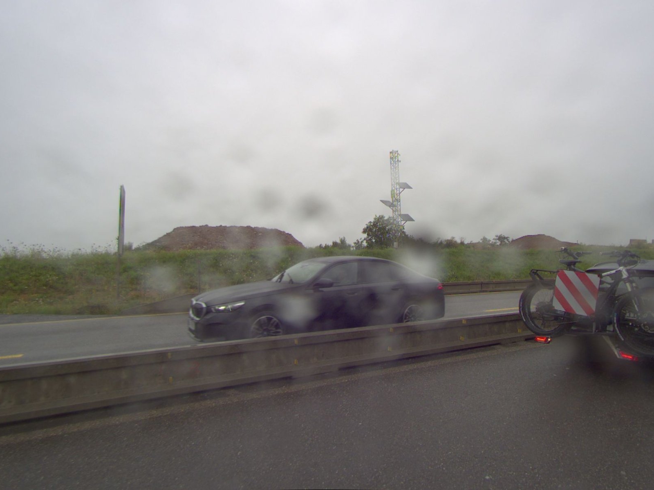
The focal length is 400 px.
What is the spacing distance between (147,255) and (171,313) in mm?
10405

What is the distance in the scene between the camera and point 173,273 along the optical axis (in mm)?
18652

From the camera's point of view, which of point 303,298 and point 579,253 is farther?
point 303,298

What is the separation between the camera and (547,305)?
4833 mm

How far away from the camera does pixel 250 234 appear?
110ft

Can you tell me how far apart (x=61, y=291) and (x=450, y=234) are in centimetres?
4630

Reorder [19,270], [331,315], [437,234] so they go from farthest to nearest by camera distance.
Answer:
[437,234] > [19,270] > [331,315]

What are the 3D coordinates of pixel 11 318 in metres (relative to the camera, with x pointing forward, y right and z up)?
(9.56, -7.49, -1.68)

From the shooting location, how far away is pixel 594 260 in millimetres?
4644

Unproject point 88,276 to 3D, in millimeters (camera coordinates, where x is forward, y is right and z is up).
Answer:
(17161, -10146, -1283)

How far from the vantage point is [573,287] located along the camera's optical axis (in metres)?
4.63

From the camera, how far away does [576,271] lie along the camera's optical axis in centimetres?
465

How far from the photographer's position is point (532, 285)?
4932 millimetres

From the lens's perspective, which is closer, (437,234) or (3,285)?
(3,285)

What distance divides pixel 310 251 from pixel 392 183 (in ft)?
65.6

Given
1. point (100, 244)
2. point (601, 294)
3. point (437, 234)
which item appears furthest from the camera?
point (437, 234)

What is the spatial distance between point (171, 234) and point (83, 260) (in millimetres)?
13004

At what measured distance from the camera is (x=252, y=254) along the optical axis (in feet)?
71.9

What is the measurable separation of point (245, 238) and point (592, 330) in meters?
29.4

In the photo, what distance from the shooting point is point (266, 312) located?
6.87m

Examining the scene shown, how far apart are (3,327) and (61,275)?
9.80 metres

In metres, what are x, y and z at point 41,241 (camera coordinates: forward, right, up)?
(20.01, -14.20, 0.16)

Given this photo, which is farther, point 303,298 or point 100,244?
point 100,244
